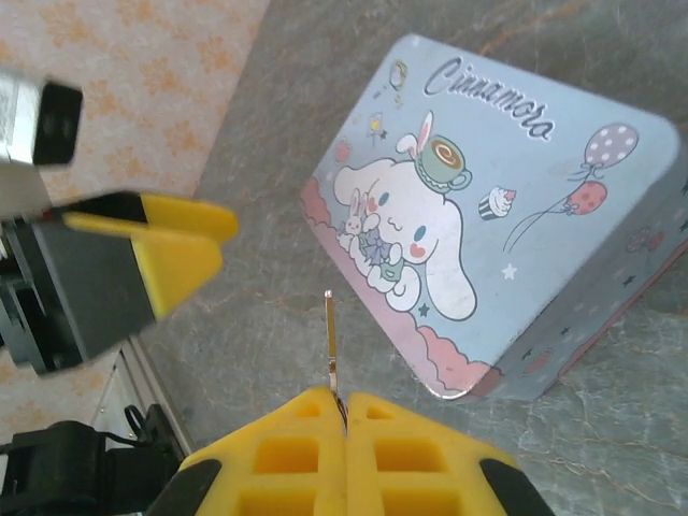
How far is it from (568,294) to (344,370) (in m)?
0.198

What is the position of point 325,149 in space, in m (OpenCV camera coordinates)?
(-0.023, -0.103, 0.415)

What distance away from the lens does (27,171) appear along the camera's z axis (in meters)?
0.204

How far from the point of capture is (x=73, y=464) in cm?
37.5

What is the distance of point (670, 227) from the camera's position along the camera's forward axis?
6.43 inches

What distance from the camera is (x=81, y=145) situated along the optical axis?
0.596m

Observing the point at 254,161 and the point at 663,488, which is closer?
the point at 663,488

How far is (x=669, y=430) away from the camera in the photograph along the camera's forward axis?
172mm

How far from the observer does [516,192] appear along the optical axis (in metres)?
0.167

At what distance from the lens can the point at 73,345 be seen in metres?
0.171

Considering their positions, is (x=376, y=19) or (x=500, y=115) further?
(x=376, y=19)

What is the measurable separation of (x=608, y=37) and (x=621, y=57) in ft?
0.059

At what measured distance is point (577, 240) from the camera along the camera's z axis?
5.73 inches

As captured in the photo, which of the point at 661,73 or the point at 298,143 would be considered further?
the point at 298,143

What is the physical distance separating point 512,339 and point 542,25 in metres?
0.223

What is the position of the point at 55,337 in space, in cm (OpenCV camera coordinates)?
(-12.2, 3.4, 17.3)

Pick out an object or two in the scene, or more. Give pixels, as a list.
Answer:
- key (329, 340)

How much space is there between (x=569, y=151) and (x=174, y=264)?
0.162 meters
